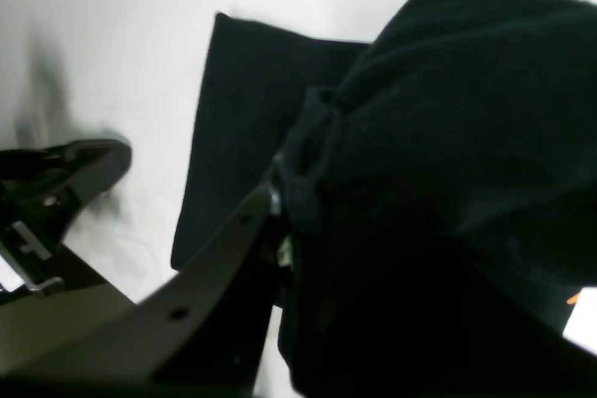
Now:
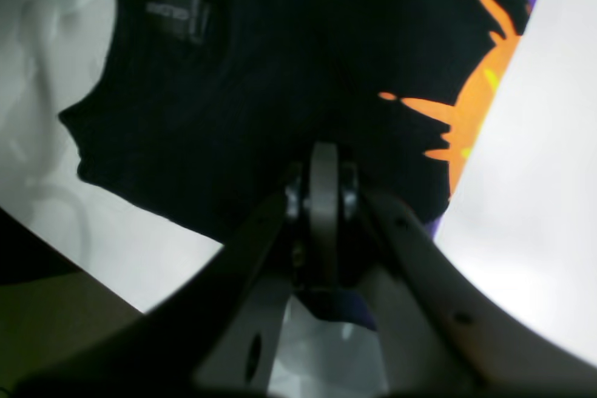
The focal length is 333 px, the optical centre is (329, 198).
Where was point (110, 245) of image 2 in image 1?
hidden
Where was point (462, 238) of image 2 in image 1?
hidden
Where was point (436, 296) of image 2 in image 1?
on the gripper
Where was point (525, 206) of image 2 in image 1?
out of view
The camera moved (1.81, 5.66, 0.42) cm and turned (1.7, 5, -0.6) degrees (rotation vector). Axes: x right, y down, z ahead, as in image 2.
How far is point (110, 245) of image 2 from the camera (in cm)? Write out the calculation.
Same point in image 1: hidden, so can't triangulate
Estimated depth ≈ 24.7 cm
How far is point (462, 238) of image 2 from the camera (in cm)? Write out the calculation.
Same point in image 1: hidden, so can't triangulate
Estimated depth ≈ 17.4 cm
